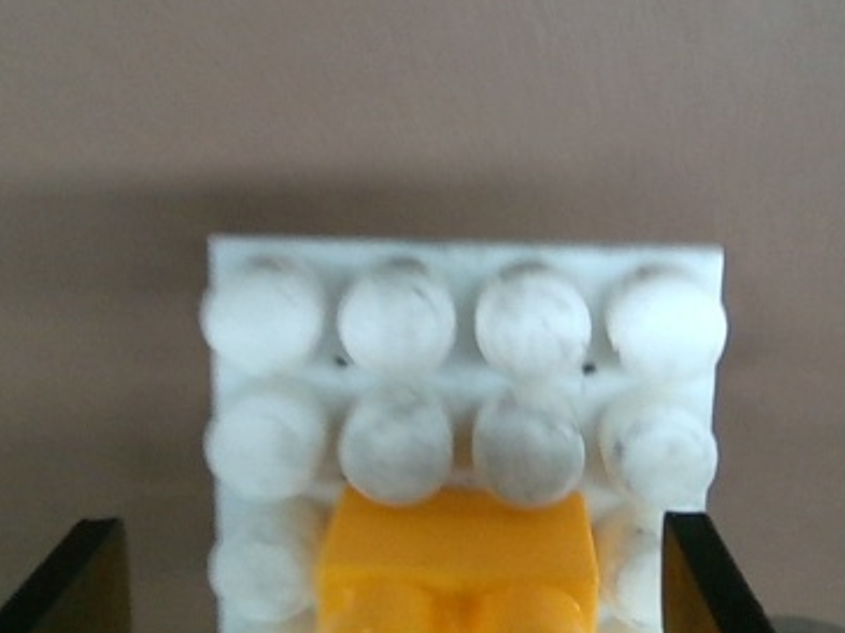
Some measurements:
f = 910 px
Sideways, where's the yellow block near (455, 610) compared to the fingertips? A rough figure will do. Right: 10 millimetres.
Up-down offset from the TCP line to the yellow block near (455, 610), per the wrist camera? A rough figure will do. Down: 23 millimetres.
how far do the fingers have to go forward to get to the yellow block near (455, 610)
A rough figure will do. 14 millimetres.
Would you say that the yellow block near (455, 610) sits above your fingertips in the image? No.
